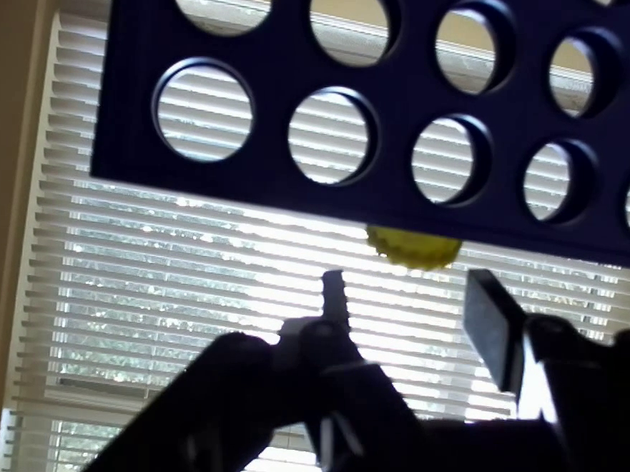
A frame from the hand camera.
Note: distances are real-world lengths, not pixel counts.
- Straight-line distance, the spot at (380, 265) to the spot at (40, 284)?
- ~476 mm
- Report the depth difference of the spot at (380, 265) with respect to the spot at (600, 153).
- ~610 mm
- Give the depth of the spot at (40, 284) relative to the camera.
- ~721 mm
